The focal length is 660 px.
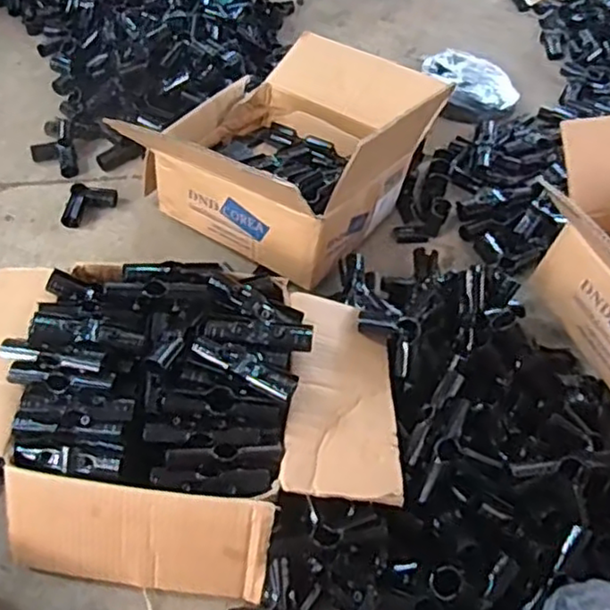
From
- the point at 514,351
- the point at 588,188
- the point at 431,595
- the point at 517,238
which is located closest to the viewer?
the point at 431,595

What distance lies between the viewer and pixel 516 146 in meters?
1.288

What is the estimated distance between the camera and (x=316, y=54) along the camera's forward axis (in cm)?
118.8

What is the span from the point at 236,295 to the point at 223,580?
33.5 centimetres

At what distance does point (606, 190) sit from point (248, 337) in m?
0.589

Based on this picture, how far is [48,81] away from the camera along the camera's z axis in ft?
4.270

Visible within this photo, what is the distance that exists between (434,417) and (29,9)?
1.298 meters

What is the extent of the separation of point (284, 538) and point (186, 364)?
0.226 metres

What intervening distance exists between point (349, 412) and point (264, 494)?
147 mm

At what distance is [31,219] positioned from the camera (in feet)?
3.558

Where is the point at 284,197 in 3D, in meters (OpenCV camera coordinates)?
(-0.035, -0.159, 0.935)

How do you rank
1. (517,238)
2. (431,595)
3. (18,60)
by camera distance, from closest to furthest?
(431,595), (517,238), (18,60)

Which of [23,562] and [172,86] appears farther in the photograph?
[172,86]

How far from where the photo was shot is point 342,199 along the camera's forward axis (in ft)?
3.007

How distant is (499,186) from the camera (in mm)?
1228

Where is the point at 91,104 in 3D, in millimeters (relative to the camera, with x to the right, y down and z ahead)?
(-419, -395, 1198)

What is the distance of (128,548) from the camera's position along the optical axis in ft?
2.454

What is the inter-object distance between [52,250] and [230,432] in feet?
1.724

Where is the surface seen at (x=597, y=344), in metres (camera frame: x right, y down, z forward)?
(0.399, 0.046, 0.990)

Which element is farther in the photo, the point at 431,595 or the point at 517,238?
the point at 517,238

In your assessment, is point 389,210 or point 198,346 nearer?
point 198,346

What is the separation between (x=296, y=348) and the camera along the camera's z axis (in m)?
0.806

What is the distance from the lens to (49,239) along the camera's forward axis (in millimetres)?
1071
